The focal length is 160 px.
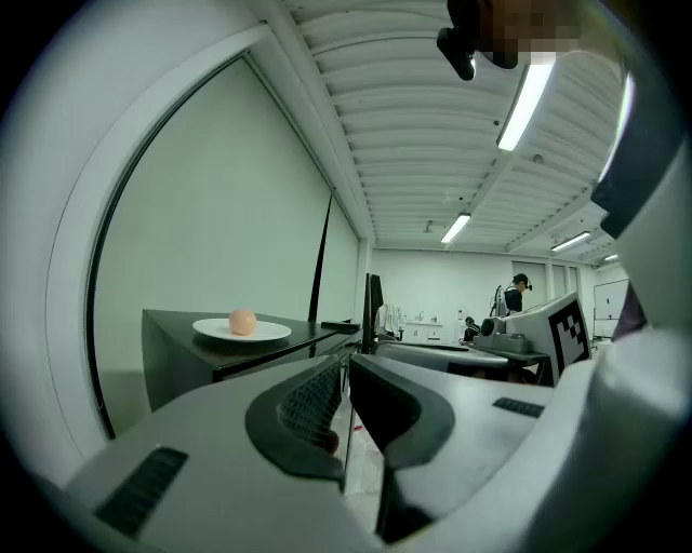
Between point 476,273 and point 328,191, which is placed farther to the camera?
point 476,273

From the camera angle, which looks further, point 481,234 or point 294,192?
point 481,234

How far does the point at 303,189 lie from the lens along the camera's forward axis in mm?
1397

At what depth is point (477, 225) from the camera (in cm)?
281.9

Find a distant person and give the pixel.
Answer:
(520, 292)

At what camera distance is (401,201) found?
8.527 ft

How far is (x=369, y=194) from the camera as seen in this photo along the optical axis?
8.341 feet

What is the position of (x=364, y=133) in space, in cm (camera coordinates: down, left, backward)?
(-156.2, -22.8, -143.0)

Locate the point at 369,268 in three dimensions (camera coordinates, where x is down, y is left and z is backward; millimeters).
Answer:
(-195, -603, -3852)

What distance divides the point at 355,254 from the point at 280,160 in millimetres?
2346

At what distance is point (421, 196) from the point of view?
2.37 m

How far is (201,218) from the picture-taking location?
58.1 cm

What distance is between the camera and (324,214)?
189.1 cm

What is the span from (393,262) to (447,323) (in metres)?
2.06

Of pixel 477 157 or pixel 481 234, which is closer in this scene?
pixel 477 157

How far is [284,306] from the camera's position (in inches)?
51.75

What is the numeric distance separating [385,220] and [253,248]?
2986 mm

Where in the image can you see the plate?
[270, 331]

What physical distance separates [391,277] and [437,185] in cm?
251.3
